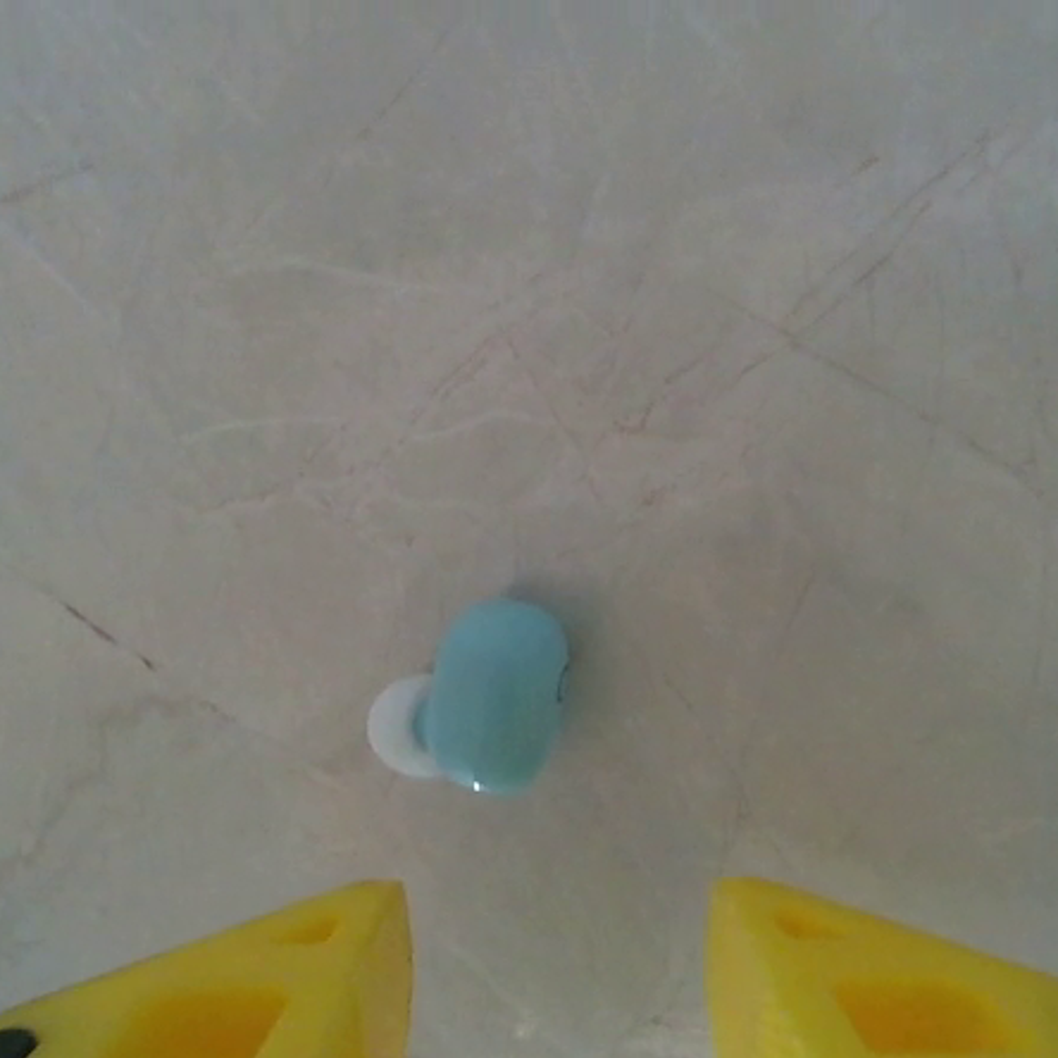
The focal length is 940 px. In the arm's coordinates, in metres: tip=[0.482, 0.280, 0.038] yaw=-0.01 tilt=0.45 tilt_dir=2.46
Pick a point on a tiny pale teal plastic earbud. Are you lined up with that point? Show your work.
Tiny pale teal plastic earbud: at (480, 725)
Where the gripper would land: (615, 836)
Error right in the image ~ -0.011 m
Error up in the image ~ 0.017 m
Image right, in the arm's axes = (cos(yaw), sin(yaw)) = (cos(-0.01), sin(-0.01)) = (1.000, -0.010)
Image up, in the arm's axes = (-sin(yaw), cos(yaw)) = (0.010, 1.000)
Move = error right * image right + error up * image up = -0.011 * (1.000, -0.010) + 0.017 * (0.010, 1.000) = (-0.011, 0.017) m
Goal = tip + move = (0.482, 0.280) + (-0.011, 0.017) = (0.471, 0.297) m
Length of the move = sqrt((-0.011)**2 + 0.017**2) = 0.02025 m
Lined up (within 0.02 m)? 0.02025 >= 0.02, so no
